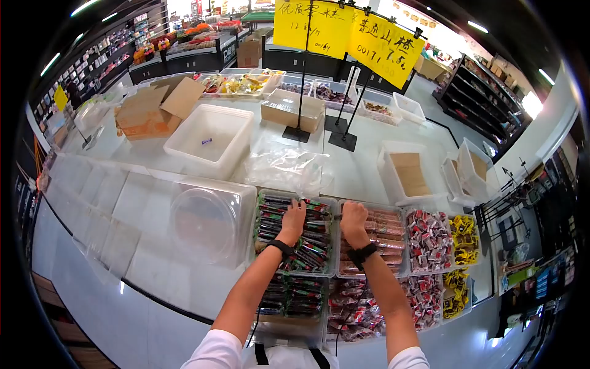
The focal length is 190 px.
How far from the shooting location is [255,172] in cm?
74.8

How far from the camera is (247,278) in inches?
13.27

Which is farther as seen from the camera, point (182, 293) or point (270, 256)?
point (182, 293)

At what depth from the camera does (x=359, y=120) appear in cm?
107.3

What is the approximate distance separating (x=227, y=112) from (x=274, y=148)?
26.0 centimetres

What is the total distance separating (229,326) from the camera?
9.50 inches

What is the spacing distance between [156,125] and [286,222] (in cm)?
82.0

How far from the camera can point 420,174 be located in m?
0.853

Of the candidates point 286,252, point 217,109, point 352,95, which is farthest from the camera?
point 352,95

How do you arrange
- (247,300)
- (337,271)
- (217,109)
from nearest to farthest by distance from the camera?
(247,300), (337,271), (217,109)

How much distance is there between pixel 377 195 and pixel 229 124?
2.559 ft

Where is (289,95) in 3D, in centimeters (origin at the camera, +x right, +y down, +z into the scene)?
(-7.0, -50.2, 92.7)

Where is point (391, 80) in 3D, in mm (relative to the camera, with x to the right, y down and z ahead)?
(311, -383, 531)

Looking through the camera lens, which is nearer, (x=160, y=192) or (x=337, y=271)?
(x=337, y=271)

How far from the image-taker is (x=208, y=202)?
505 millimetres

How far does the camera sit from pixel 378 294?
36.1cm

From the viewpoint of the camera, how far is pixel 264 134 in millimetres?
880

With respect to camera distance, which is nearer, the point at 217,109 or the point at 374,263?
the point at 374,263

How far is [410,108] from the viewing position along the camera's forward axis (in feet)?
4.531

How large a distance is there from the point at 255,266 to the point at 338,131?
815 mm

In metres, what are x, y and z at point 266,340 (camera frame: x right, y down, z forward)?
(-0.143, 0.600, 0.560)

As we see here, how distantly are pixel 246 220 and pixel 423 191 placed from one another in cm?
83.9

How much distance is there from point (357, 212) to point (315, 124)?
1.846ft
